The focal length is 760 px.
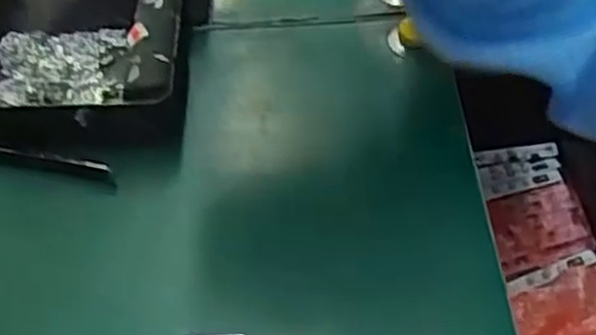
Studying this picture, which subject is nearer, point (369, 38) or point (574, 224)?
point (369, 38)

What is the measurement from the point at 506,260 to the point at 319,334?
70.5 cm

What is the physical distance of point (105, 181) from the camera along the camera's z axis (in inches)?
12.97

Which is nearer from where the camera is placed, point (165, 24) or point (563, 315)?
point (165, 24)

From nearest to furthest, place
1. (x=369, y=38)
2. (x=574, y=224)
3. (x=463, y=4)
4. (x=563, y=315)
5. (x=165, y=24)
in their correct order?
(x=463, y=4)
(x=165, y=24)
(x=369, y=38)
(x=563, y=315)
(x=574, y=224)

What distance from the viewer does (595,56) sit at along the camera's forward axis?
28.8 cm

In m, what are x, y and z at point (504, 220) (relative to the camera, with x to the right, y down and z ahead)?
(0.316, 0.081, 1.164)

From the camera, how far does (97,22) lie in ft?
1.27

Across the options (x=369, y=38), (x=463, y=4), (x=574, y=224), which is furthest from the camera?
(x=574, y=224)

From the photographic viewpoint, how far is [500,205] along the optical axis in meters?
1.18

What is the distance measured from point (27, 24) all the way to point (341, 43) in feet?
0.52

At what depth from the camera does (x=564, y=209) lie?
1189 millimetres

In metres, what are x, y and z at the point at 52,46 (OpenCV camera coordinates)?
(-0.121, -0.059, 0.377)

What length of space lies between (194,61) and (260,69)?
35 millimetres

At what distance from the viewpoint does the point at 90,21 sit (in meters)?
0.39

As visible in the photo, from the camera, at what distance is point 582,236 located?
114.2 centimetres

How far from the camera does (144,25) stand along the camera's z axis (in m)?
0.34

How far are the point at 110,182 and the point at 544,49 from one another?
188 mm

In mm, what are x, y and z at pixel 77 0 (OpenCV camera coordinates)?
(-109, -83, 379)

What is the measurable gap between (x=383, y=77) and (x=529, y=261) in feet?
2.61

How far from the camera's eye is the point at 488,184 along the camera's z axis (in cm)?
119.4

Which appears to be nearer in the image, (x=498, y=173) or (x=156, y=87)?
(x=156, y=87)

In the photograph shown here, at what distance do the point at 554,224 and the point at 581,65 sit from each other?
3.021 feet
